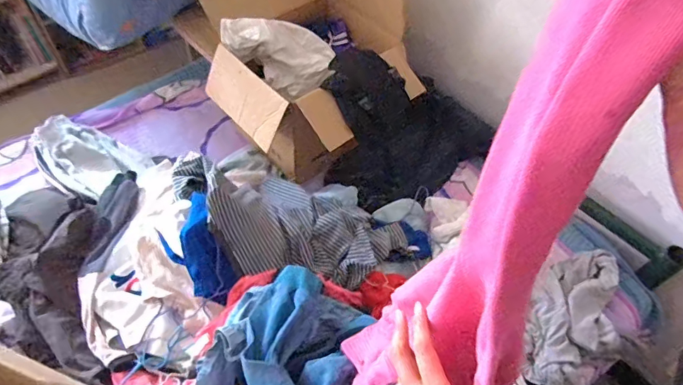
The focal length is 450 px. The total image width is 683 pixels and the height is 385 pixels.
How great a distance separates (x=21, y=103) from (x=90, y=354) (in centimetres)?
157.3

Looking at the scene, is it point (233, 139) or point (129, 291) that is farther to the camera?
point (233, 139)

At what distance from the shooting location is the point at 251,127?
115.7 cm

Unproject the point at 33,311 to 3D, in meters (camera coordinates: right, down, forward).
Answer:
(-0.633, 0.244, 0.926)

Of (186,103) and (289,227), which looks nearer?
(289,227)

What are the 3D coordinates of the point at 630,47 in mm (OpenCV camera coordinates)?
(113, -57, 177)

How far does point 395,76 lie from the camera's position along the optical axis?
1170mm

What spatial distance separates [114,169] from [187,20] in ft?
1.581

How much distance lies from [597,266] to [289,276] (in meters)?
0.773

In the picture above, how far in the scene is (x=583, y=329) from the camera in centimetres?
106.0

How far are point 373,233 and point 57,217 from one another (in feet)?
2.510

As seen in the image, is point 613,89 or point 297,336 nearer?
point 613,89

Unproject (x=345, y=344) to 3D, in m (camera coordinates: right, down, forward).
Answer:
(0.007, 0.260, 0.772)

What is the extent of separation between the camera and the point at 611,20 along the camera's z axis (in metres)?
0.175

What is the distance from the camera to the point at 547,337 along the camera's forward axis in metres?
1.073

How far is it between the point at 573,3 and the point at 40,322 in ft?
3.474

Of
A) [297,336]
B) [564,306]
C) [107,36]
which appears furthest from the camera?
[107,36]

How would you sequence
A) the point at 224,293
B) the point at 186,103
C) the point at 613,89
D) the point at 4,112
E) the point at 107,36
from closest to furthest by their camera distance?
the point at 613,89 < the point at 224,293 < the point at 107,36 < the point at 186,103 < the point at 4,112

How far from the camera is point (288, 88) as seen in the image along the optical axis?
1287 millimetres

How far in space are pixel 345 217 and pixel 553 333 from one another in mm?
563

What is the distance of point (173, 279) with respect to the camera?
3.173 ft

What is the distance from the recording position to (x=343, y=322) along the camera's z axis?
925 mm

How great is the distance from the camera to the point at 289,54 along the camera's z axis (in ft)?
4.031
